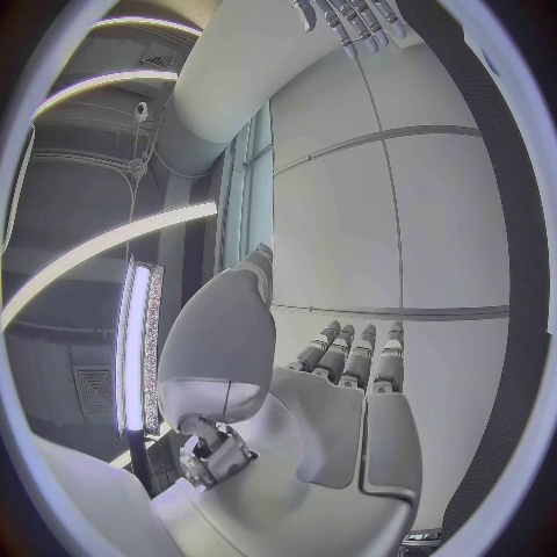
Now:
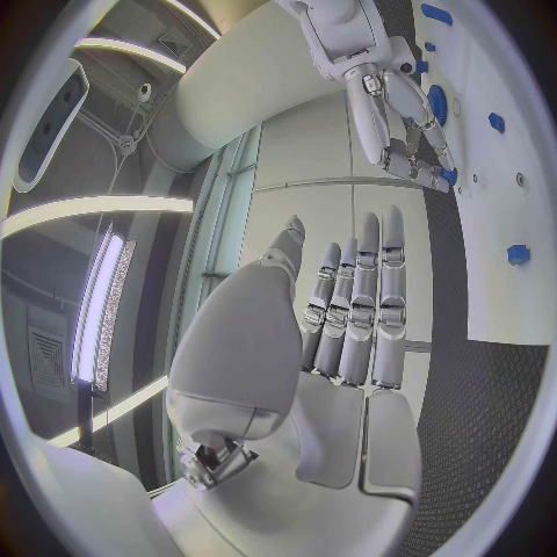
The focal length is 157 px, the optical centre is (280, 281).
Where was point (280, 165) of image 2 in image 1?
[298, 138]
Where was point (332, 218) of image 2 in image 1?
[368, 182]
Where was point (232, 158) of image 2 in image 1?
[245, 146]
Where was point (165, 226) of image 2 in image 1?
[192, 234]
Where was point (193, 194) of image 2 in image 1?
[213, 195]
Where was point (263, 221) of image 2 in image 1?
[293, 202]
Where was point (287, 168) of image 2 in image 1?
[307, 140]
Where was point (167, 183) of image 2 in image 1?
[186, 192]
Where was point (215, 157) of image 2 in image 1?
[227, 151]
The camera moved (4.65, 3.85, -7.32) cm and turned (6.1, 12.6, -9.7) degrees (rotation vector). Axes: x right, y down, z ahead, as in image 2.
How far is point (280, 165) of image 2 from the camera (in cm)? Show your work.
Match in image 1: (298, 138)
Lens distortion: too large to triangulate
Depth ≈ 123.9 cm
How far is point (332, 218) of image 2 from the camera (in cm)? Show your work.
Match in image 1: (368, 182)
Lens distortion: too large to triangulate
Depth ≈ 98.9 cm
